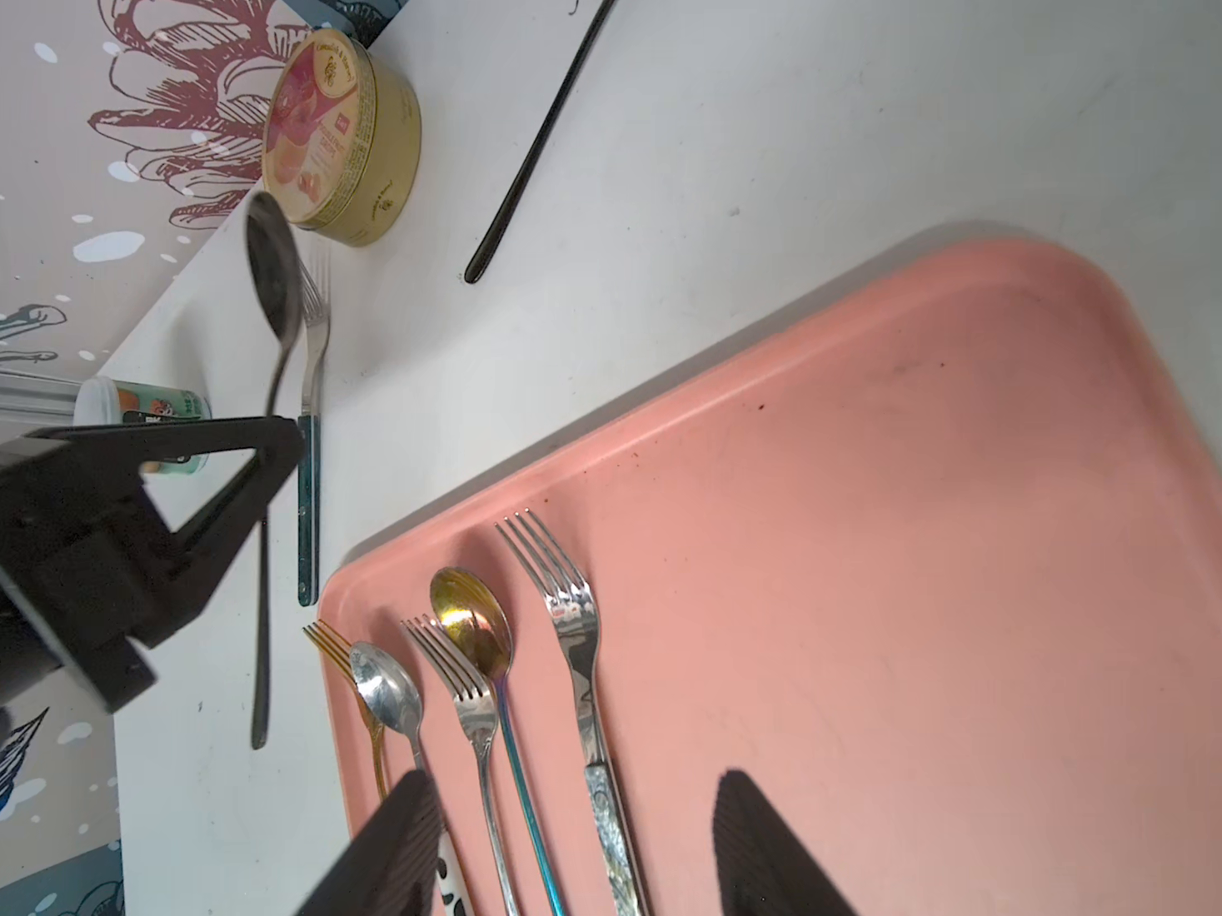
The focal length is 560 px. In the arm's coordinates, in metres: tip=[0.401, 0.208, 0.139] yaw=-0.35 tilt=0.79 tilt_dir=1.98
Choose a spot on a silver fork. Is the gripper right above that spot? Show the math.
Silver fork: pixel (562, 584)
Where the gripper would land: (779, 659)
Gap right in the picture ≈ -0.094 m
Gap up in the picture ≈ 0.019 m
Picture right, in the arm's axes = (cos(yaw), sin(yaw)) = (cos(-0.35), sin(-0.35)) = (0.939, -0.343)
Picture up, in the arm's axes = (-sin(yaw), cos(yaw)) = (0.343, 0.939)
Move = gap right * picture right + gap up * picture up = -0.094 * (0.939, -0.343) + 0.019 * (0.343, 0.939) = (-0.082, 0.050) m
Goal = tip + move = (0.401, 0.208) + (-0.082, 0.050) = (0.319, 0.258) m
Distance to move = sqrt((-0.082)^2 + 0.050^2) = 0.096 m
Lined up (within 0.02 m)? 0.096 >= 0.02, so no
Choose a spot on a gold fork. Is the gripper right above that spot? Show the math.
Gold fork: pixel (329, 640)
Where the gripper would land: (779, 659)
Gap right in the picture ≈ -0.248 m
Gap up in the picture ≈ -0.019 m (measured parallel to the ground, though from here the point appears above the landing spot)
Picture right, in the arm's axes = (cos(yaw), sin(yaw)) = (cos(-0.35), sin(-0.35)) = (0.939, -0.343)
Picture up, in the arm's axes = (-sin(yaw), cos(yaw)) = (0.343, 0.939)
Move = gap right * picture right + gap up * picture up = -0.248 * (0.939, -0.343) + (-0.019) * (0.343, 0.939) = (-0.239, 0.067) m
Goal = tip + move = (0.401, 0.208) + (-0.239, 0.067) = (0.162, 0.275) m
Distance to move = sqrt((-0.239)^2 + 0.067^2) = 0.248 m
Lined up (within 0.02 m)? 0.248 >= 0.02, so no
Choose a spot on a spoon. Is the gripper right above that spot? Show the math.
Spoon: pixel (467, 609)
Where the gripper would land: (779, 659)
Gap right in the picture ≈ -0.132 m
Gap up in the picture ≈ 0.007 m
Picture right, in the arm's axes = (cos(yaw), sin(yaw)) = (cos(-0.35), sin(-0.35)) = (0.939, -0.343)
Picture up, in the arm's axes = (-sin(yaw), cos(yaw)) = (0.343, 0.939)
Move = gap right * picture right + gap up * picture up = -0.132 * (0.939, -0.343) + 0.007 * (0.343, 0.939) = (-0.122, 0.052) m
Goal = tip + move = (0.401, 0.208) + (-0.122, 0.052) = (0.279, 0.260) m
Distance to move = sqrt((-0.122)^2 + 0.052^2) = 0.133 m
Lined up (within 0.02 m)? 0.133 >= 0.02, so no
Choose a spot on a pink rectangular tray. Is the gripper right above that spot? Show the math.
Pink rectangular tray: pixel (912, 546)
Where the gripper would land: (779, 659)
Gap right in the picture ≈ 0.042 m
Gap up in the picture ≈ 0.038 m
Picture right, in the arm's axes = (cos(yaw), sin(yaw)) = (cos(-0.35), sin(-0.35)) = (0.939, -0.343)
Picture up, in the arm's axes = (-sin(yaw), cos(yaw)) = (0.343, 0.939)
Move = gap right * picture right + gap up * picture up = 0.042 * (0.939, -0.343) + 0.038 * (0.343, 0.939) = (0.052, 0.021) m
Goal = tip + move = (0.401, 0.208) + (0.052, 0.021) = (0.453, 0.229) m
Distance to move = sqrt(0.052^2 + 0.021^2) = 0.056 m
Lined up (within 0.02 m)? 0.056 >= 0.02, so no
